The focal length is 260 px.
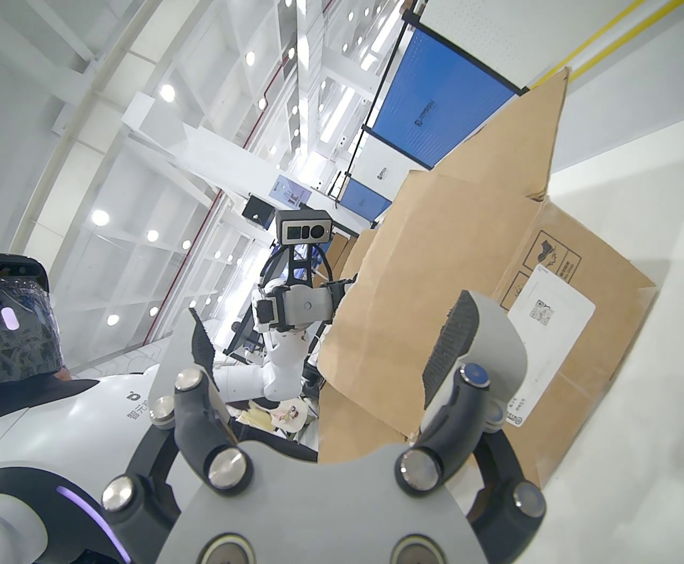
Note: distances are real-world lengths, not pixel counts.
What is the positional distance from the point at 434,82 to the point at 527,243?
106.58 inches

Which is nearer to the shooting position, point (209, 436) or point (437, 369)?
point (209, 436)

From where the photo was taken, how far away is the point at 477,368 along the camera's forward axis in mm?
72

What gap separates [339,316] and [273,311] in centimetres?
7.7

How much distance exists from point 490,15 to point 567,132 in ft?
3.12

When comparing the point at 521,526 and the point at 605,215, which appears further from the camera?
the point at 605,215

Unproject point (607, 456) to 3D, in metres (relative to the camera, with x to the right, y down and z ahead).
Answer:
(0.244, 0.154, 0.208)

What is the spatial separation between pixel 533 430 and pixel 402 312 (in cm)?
16.5

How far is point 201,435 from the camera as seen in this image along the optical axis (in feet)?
0.21

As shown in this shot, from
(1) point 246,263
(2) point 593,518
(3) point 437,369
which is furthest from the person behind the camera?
(1) point 246,263

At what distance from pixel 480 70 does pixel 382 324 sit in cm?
259.3

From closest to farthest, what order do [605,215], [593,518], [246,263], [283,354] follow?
[593,518] < [605,215] < [283,354] < [246,263]

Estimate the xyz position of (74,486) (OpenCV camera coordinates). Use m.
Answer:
(-0.300, 0.235, 0.274)

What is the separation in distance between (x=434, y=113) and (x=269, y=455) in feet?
10.34

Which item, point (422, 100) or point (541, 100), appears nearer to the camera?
point (541, 100)

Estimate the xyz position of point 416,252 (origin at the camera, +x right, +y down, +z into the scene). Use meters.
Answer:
(0.080, -0.028, 0.254)

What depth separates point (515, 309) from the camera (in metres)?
0.23

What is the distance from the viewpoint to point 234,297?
6.89 metres

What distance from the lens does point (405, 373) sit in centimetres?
24.6

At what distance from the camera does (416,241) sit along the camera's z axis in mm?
255

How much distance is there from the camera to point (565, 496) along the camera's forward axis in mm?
224

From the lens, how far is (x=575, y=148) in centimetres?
124.7

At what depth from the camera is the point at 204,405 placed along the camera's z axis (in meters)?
0.07
